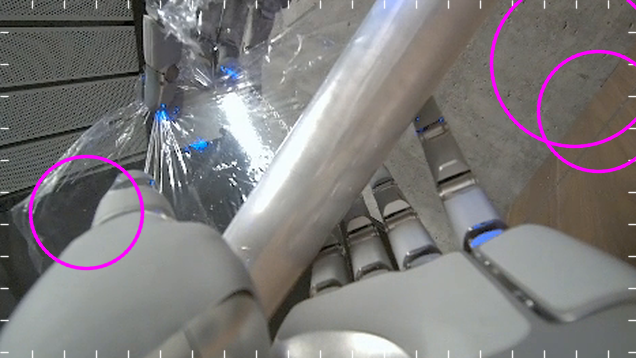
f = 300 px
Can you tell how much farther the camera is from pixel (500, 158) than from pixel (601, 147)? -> 0.371m
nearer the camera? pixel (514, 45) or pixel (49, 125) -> pixel (514, 45)
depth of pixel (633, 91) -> 0.421m
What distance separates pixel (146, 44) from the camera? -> 0.204m
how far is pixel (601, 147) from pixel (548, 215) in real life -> 0.112m
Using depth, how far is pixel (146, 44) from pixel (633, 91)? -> 0.603m
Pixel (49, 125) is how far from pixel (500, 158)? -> 1.597m
